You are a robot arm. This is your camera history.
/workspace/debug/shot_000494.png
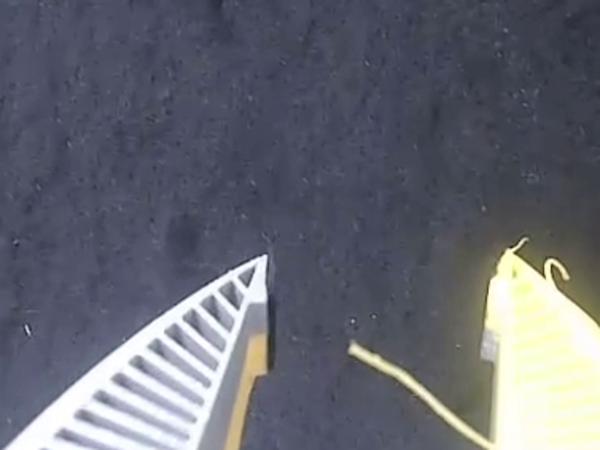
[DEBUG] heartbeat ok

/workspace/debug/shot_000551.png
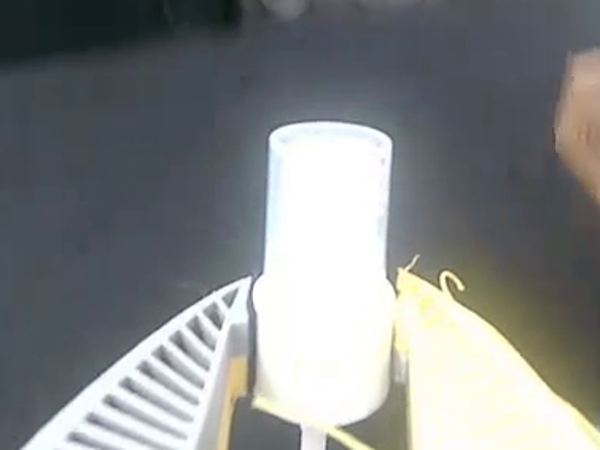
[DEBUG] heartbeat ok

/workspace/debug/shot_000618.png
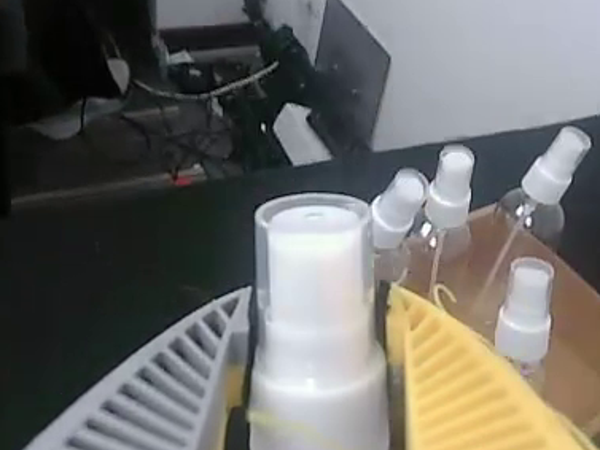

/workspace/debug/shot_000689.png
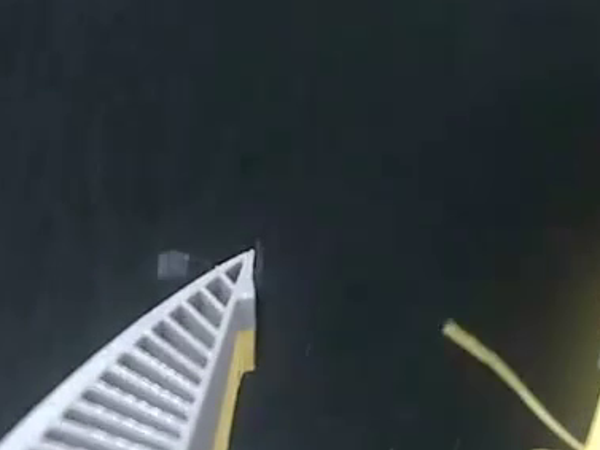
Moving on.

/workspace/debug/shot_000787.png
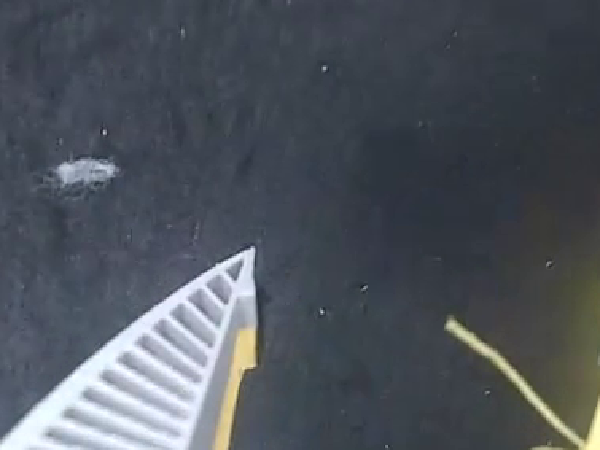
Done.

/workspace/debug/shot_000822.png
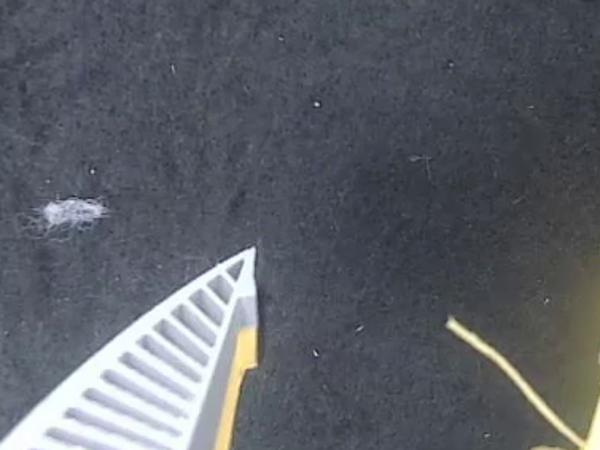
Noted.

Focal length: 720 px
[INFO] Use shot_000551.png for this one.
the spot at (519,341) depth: 35.8 cm
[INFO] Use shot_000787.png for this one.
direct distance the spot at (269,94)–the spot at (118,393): 9.8 cm
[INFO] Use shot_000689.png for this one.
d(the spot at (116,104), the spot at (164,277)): 7.8 cm
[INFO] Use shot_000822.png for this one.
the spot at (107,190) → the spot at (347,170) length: 5.8 cm
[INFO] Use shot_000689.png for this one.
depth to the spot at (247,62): 32.3 cm
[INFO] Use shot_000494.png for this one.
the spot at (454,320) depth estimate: 18.1 cm
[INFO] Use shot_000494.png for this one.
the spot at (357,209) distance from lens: 19.7 cm
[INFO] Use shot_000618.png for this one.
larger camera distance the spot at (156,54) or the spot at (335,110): the spot at (156,54)
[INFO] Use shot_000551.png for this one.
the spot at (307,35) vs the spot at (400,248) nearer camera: the spot at (400,248)
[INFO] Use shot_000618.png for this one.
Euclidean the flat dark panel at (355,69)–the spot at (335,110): 14.9 cm
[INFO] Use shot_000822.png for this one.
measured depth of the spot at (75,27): 17.3 cm
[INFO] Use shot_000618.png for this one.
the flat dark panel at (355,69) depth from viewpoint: 138.8 cm
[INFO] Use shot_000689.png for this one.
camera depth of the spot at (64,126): 31.2 cm
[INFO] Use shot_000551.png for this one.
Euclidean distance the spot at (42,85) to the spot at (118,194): 12.5 cm
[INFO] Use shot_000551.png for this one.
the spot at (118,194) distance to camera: 44.2 cm
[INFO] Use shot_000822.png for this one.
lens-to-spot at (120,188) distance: 17.6 cm
